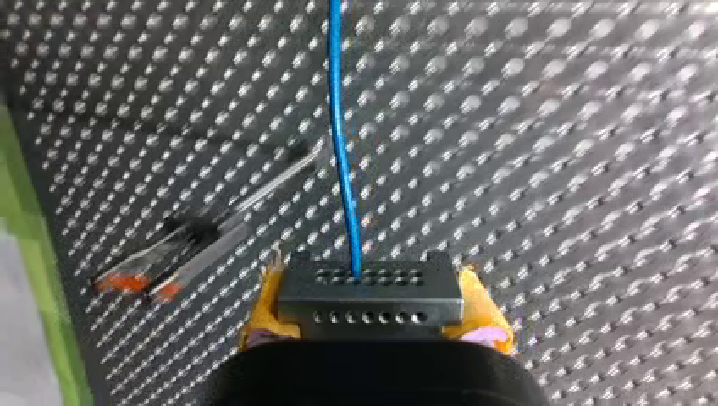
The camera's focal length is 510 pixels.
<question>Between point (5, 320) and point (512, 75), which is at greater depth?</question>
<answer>point (5, 320)</answer>
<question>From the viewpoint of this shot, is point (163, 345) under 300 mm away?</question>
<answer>No.</answer>
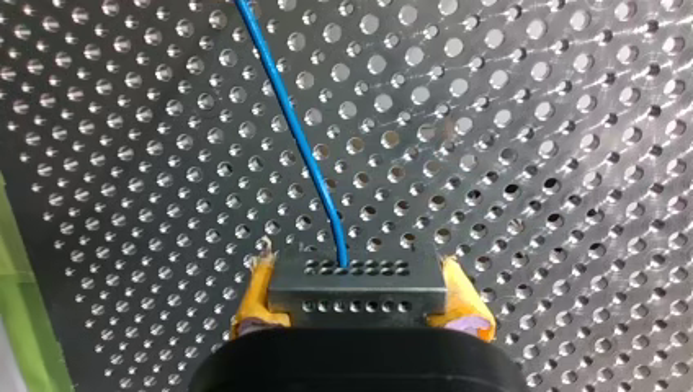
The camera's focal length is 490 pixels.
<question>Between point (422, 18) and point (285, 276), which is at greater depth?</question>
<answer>point (422, 18)</answer>
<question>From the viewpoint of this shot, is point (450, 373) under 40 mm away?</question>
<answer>No.</answer>
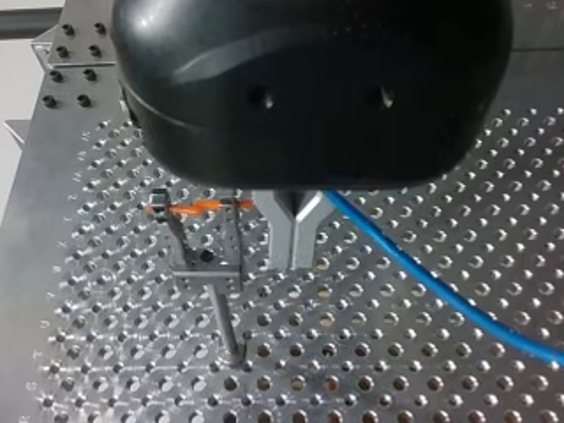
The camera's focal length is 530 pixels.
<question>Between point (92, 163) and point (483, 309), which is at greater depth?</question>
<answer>point (92, 163)</answer>
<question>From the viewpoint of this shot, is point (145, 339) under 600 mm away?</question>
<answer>Yes.</answer>
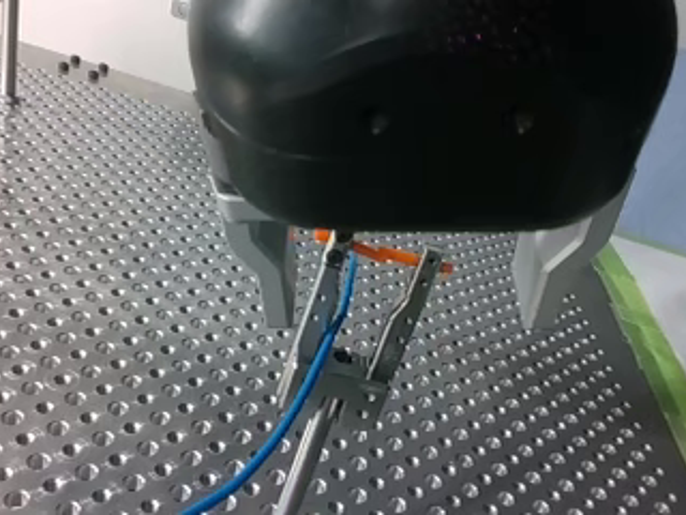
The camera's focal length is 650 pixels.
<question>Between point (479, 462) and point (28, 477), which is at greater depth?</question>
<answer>point (479, 462)</answer>
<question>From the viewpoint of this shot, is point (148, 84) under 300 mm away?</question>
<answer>No.</answer>
